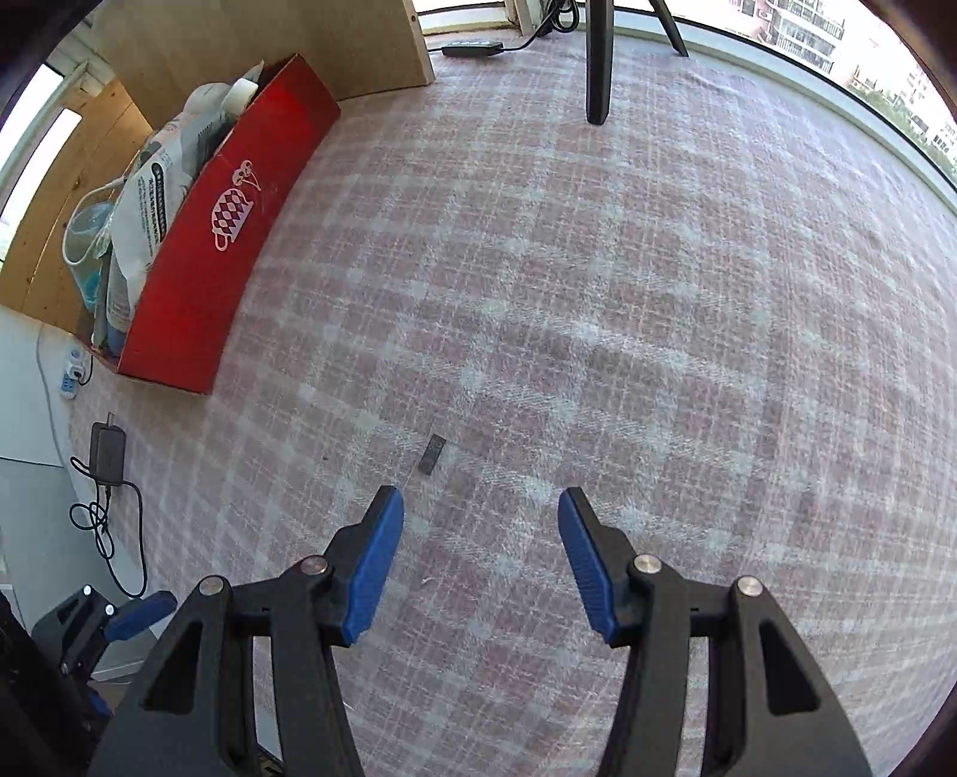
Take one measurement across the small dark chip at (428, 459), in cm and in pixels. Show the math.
Real size ≈ 2.1 cm
Edges: (422, 473), (439, 436)
Size in pixels = √((439 − 422)² + (473 − 436)²) = 41 px
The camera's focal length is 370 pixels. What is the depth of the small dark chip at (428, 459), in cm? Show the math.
Distance from the camera = focal length × real size ÷ size in pixels = 370 × 2.1 ÷ 41 = 19.0 cm
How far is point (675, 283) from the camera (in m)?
0.17
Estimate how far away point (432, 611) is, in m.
0.17
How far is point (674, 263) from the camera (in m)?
0.17
